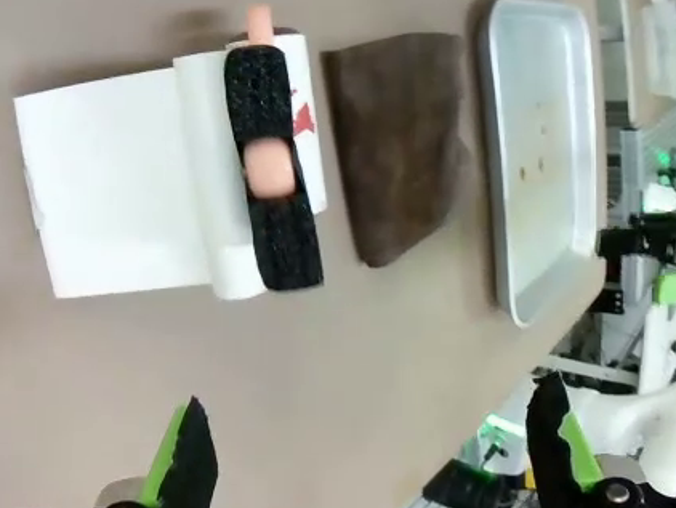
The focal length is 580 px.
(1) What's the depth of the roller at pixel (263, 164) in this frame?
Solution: Around 181 millimeters.
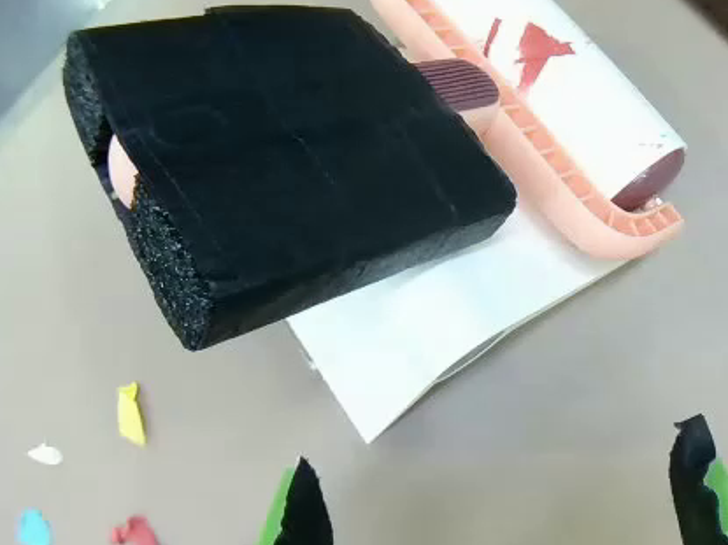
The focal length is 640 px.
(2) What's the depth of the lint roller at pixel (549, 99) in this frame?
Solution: Around 189 millimeters.
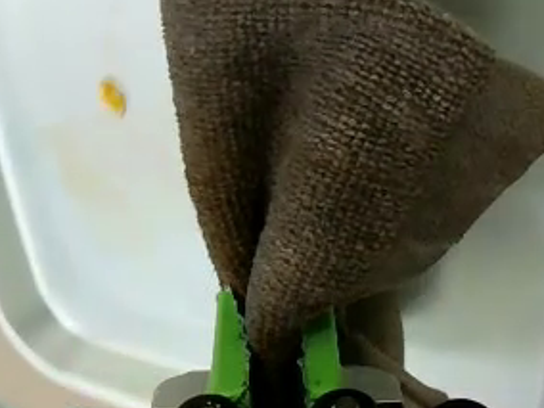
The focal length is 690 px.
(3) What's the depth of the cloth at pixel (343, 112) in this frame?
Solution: Around 112 millimeters.
